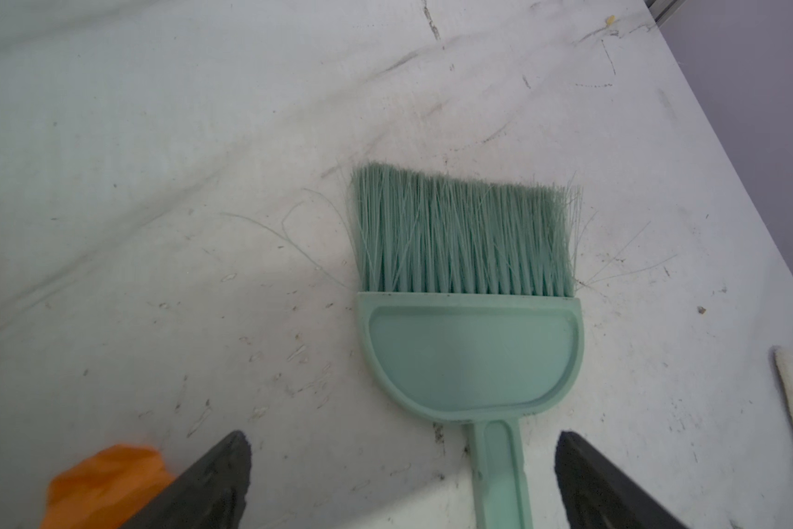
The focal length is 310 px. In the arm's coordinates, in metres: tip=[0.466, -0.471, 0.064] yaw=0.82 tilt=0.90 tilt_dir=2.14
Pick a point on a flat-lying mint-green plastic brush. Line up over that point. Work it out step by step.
Flat-lying mint-green plastic brush: at (471, 356)
Going straight down, the gripper lands at: (376, 445)
Offset right in the image ≈ 0.044 m
Offset up in the image ≈ 0.035 m
Image right, in the arm's axes = (cos(yaw), sin(yaw)) = (cos(0.82), sin(0.82)) = (0.682, 0.731)
Image up, in the arm's axes = (-sin(yaw), cos(yaw)) = (-0.731, 0.682)
Move = offset right × image right + offset up × image up = 0.044 × (0.682, 0.731) + 0.035 × (-0.731, 0.682) = (0.004, 0.056) m
Goal = tip + move = (0.466, -0.471) + (0.004, 0.056) = (0.470, -0.415) m
Distance to move = √(0.004² + 0.056²) = 0.056 m
Lined up to begin with (within 0.02 m)? 0.056 ≥ 0.02, so no
